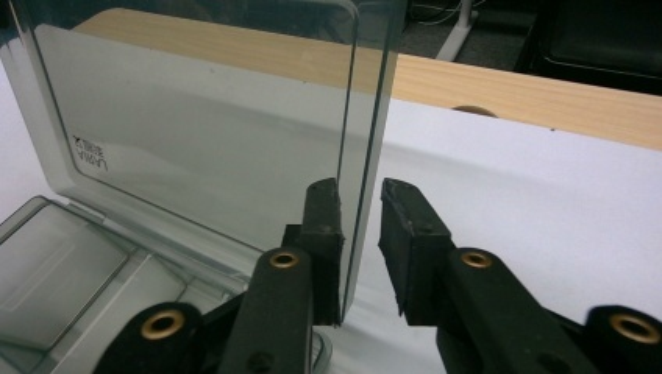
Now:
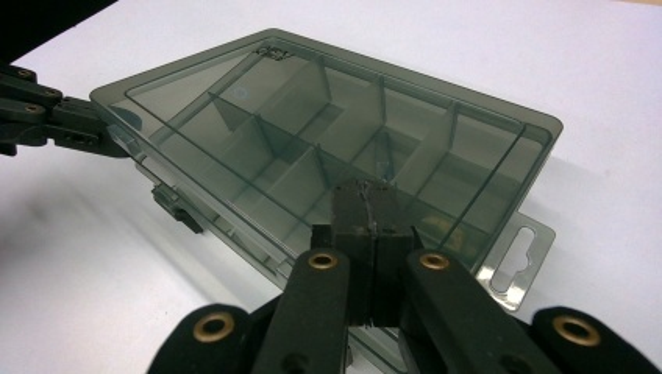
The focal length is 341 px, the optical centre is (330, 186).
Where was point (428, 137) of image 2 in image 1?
hidden
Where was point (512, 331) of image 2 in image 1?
on the gripper
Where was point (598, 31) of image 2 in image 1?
[414, 143]
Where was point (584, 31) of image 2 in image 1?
[402, 143]
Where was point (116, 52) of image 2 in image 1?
out of view
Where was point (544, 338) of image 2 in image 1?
on the gripper
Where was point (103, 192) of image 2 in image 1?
out of view
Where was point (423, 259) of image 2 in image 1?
on the gripper
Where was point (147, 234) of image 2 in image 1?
out of view
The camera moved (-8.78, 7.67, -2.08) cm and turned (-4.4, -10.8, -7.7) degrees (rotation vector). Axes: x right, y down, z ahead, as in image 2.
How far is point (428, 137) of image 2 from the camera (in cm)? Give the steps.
Match in image 1: hidden, so can't triangulate
Depth: about 17.3 cm
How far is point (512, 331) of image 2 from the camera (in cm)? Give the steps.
Match in image 1: it moves with the camera, so can't triangulate
Depth: about 5.2 cm
